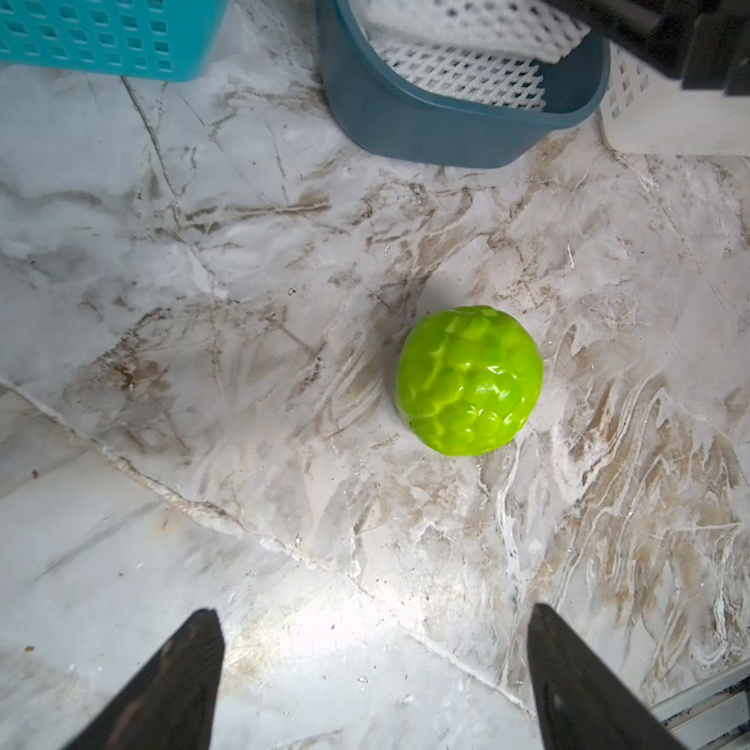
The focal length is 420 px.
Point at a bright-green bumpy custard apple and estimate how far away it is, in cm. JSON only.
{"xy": [469, 370], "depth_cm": 19.2}
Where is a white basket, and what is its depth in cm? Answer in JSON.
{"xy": [735, 126], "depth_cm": 27.8}
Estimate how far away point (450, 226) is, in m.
0.270
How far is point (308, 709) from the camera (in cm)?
21.8
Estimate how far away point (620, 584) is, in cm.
29.6
